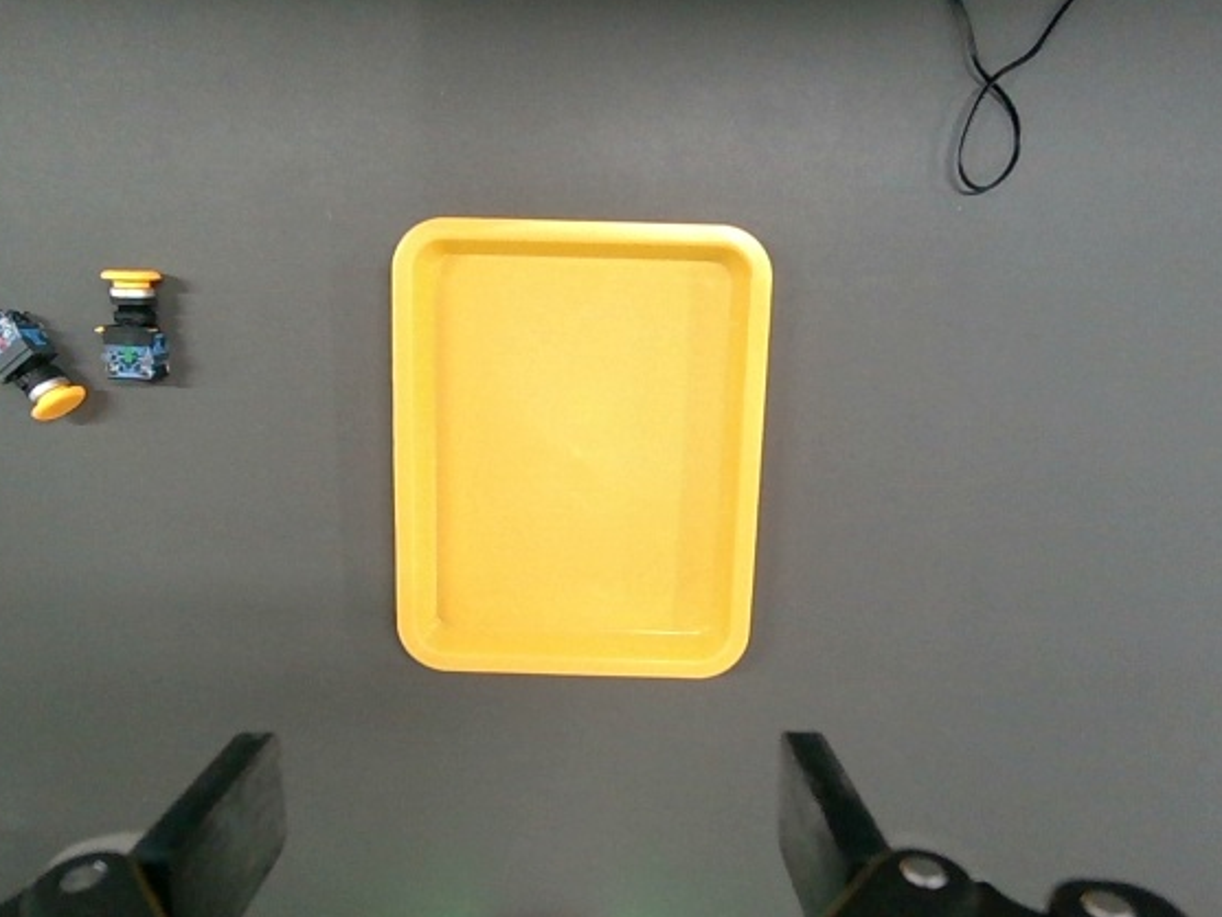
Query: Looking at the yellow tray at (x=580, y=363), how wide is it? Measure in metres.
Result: 0.26 metres
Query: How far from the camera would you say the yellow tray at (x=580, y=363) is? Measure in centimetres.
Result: 63 centimetres
